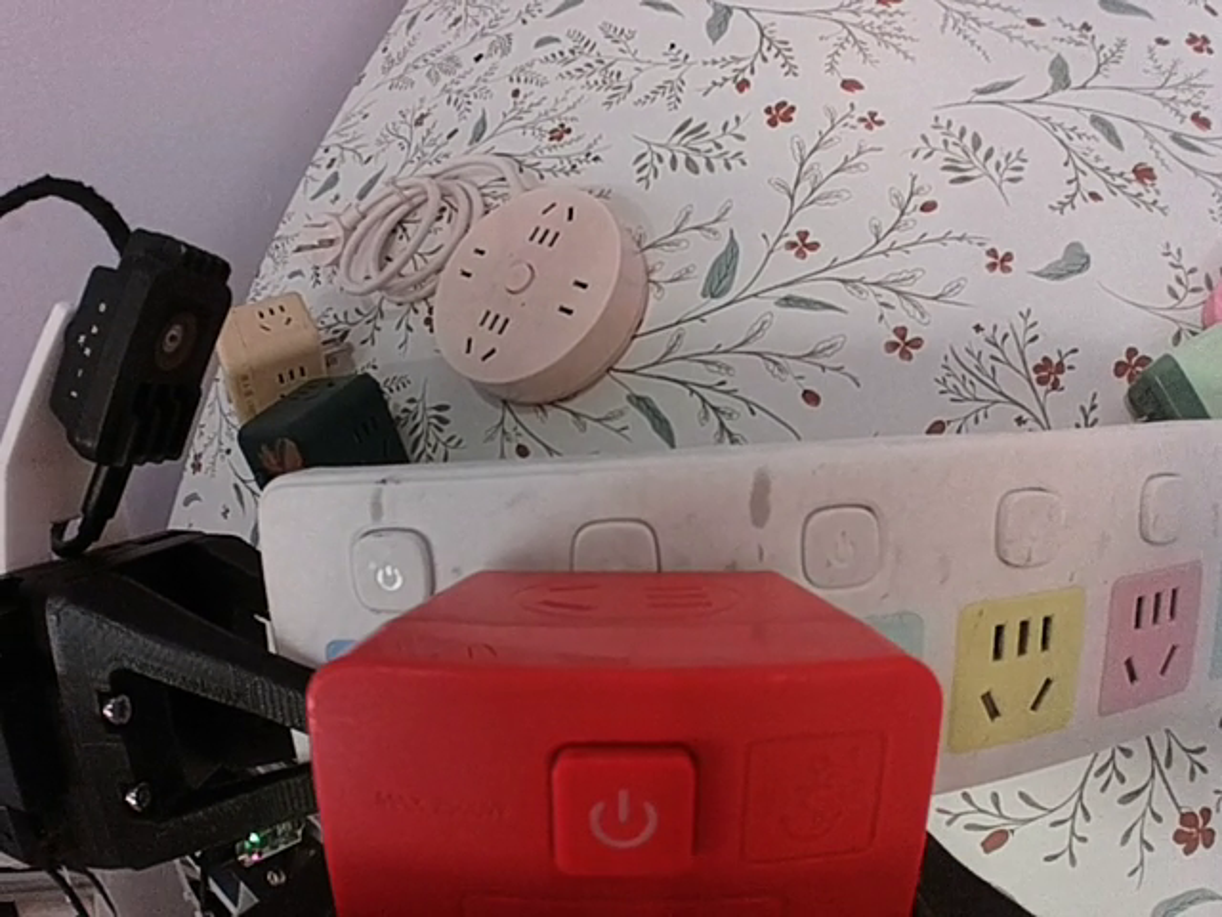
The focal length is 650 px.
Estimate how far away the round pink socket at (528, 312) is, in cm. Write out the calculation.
Actual size ≈ 9.7 cm
Edge pixels: (470, 381), (614, 212)
Size in the image = √((614 - 470)² + (381 - 212)²) = 222 px
Distance from the camera = focal length · actual size / size in the image = 650 · 9.7 / 222 = 28.4 cm
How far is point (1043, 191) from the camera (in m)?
0.214
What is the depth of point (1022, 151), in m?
0.222
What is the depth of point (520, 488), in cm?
11.5
